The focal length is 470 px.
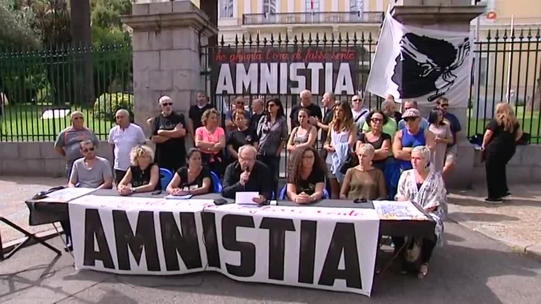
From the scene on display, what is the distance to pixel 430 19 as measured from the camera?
825 centimetres

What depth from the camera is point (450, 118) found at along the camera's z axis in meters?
7.89

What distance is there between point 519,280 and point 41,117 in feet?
32.4

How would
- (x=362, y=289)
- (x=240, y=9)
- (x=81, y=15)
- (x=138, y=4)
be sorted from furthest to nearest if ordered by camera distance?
(x=240, y=9) > (x=81, y=15) > (x=138, y=4) > (x=362, y=289)

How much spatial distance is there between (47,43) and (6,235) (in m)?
23.6

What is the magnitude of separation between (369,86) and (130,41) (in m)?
6.75

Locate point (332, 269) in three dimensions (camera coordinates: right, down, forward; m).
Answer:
(0.55, 1.05, 4.23)

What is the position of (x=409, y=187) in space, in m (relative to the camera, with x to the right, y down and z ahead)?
(1.48, 0.38, 4.99)

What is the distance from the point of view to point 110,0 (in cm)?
3122

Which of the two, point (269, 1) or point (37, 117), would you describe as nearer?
point (37, 117)

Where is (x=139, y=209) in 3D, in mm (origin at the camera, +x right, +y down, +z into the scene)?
(-1280, 564, 4605)

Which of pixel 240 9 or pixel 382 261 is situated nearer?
pixel 382 261

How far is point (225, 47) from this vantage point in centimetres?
874

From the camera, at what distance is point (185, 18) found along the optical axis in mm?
8250

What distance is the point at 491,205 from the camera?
24.2 ft

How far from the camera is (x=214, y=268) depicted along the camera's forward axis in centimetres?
463

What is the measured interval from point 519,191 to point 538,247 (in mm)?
3431

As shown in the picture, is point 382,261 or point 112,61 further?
point 112,61

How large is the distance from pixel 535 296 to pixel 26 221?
20.7 ft

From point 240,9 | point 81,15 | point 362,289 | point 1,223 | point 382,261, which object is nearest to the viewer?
point 362,289

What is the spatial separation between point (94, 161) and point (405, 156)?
3.94 meters

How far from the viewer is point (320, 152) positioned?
23.8 feet

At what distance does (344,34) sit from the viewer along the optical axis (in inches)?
1623
